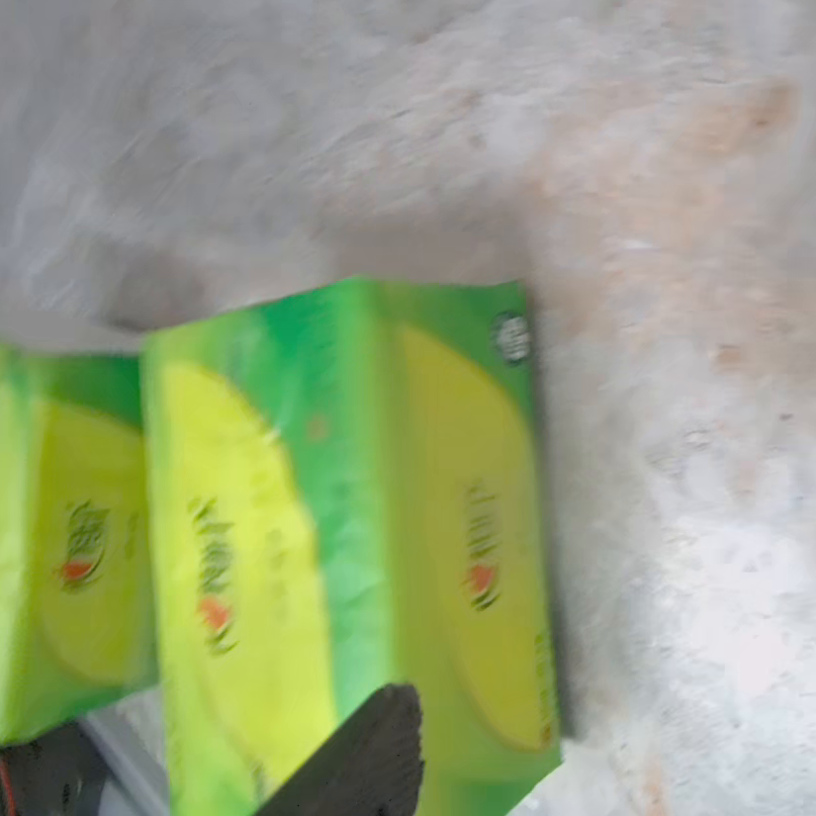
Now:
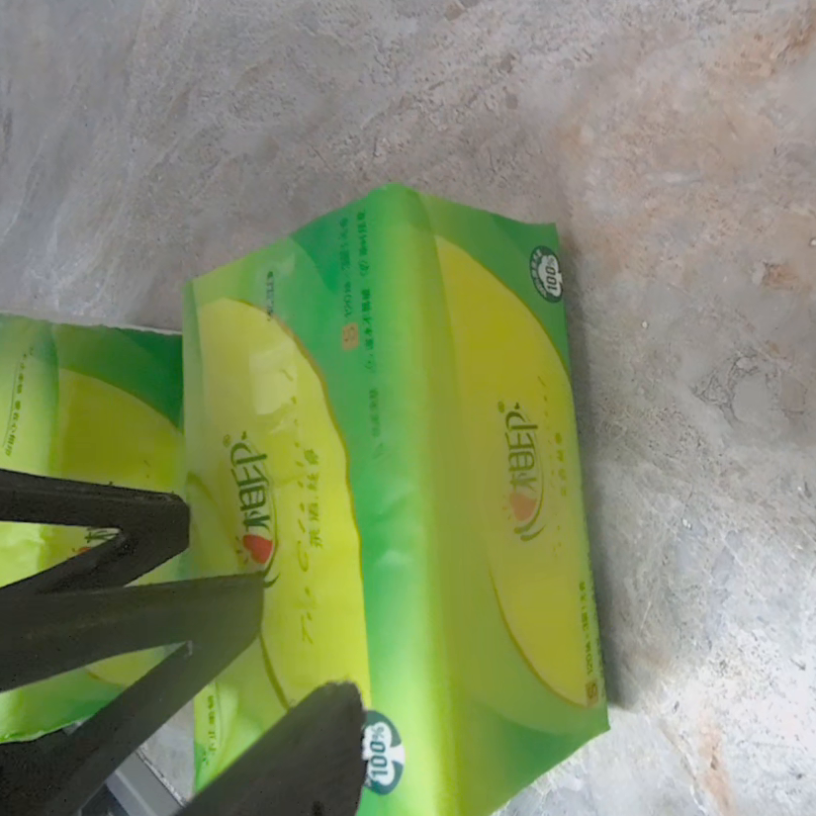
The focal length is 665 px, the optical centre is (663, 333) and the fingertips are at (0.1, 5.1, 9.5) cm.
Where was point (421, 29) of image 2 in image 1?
[385, 50]
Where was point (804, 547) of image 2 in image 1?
[743, 617]
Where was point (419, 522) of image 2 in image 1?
[383, 610]
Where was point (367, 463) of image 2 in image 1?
[333, 550]
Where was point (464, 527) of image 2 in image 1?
[424, 610]
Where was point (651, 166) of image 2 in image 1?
[613, 229]
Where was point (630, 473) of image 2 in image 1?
[586, 528]
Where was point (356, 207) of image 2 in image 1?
[319, 289]
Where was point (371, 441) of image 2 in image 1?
[337, 530]
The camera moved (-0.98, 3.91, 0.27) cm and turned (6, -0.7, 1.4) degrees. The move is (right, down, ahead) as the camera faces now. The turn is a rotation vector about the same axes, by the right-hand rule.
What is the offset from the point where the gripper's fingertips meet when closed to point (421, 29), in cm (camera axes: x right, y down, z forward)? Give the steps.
Same point in image 1: (385, 50)
Lens distortion: small
Without the rotation = (385, 50) rotated by (-6, 0.7, -1.4) degrees = (399, 137)
Disparity in y = 137 - 29 = 108 px
Pixels from centre = 137 - 333 = -196 px
Depth = (focal length × move down - pixels from centre × move ahead) / disparity = (665 × 3.91 - (-196) × 0.27) / 108 = (2600.15 - (-52.92)) / 108 = 2653.07 / 108 = 24.6 cm
Right of the camera ≈ -8.9 cm
Down from the camera ≈ -10.5 cm
Offset = (right, down, depth) - fingertips = (-8.9, -10.5, 24.6) - (0.1, 5.1, 9.5) = (-9.0, -15.6, 15.1) cm
Is that point where the fingertips would close? no
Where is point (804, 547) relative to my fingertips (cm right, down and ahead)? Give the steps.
Same point in image 1: (743, 617)
Lens distortion: small
Without the rotation = (743, 617) rotated by (-6, 0.7, -1.4) degrees = (764, 702)
Disparity in y = 702 - 547 = 155 px
Pixels from centre = 702 - 333 = 369 px
Depth = (focal length × move down - pixels from centre × move ahead) / disparity = (665 × 3.91 - 369 × 0.27) / 155 = (2600.15 - 99.63) / 155 = 2500.52 / 155 = 16.1 cm
Right of the camera ≈ 3.4 cm
Down from the camera ≈ 4.8 cm
Offset = (right, down, depth) - fingertips = (3.4, 4.8, 16.1) - (0.1, 5.1, 9.5) = (3.3, -0.3, 6.6) cm
Is that point where the fingertips would close? no
